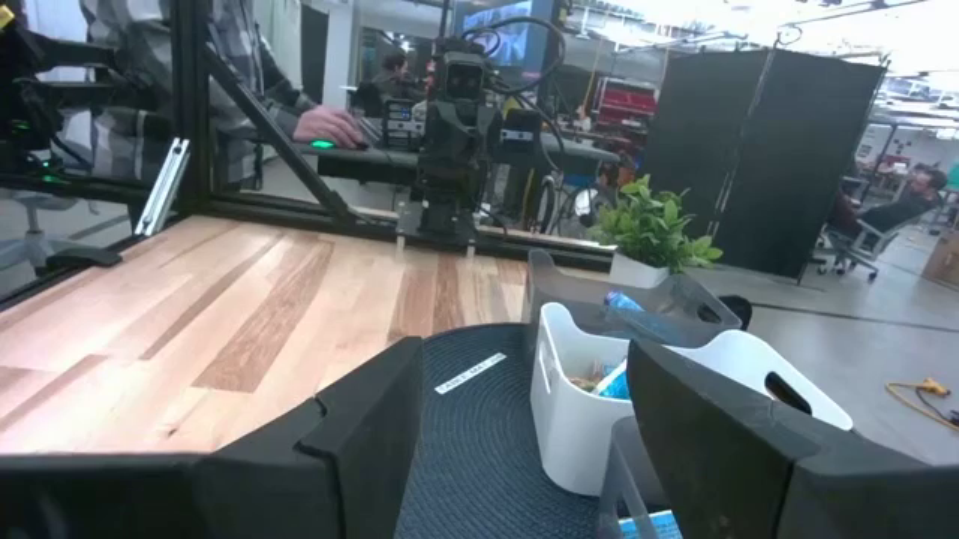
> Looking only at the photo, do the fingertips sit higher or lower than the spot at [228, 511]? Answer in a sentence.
In the photo, the fingertips appear higher than the spot at [228, 511].
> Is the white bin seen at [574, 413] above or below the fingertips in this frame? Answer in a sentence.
The white bin seen at [574, 413] appears below the fingertips in the frame.
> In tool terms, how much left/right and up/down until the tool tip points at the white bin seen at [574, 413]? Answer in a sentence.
The end effector points straight at the white bin seen at [574, 413] after shifting 47mm right and 132mm down.
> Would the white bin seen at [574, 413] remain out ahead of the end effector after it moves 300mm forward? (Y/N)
N.
